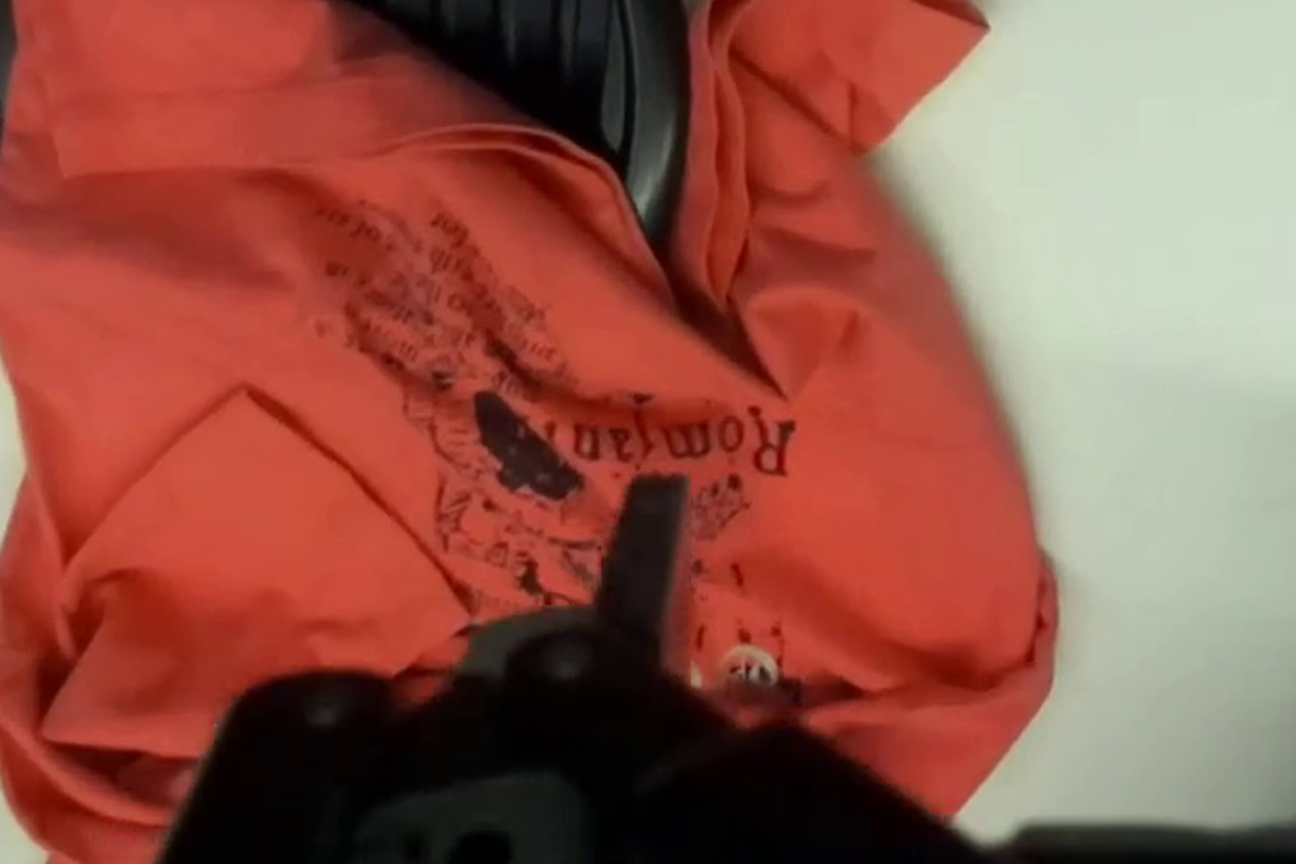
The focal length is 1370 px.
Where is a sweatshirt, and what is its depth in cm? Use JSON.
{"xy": [872, 447], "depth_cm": 39.5}
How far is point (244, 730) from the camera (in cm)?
10.5
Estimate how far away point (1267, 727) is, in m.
0.447
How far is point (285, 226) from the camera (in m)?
0.399
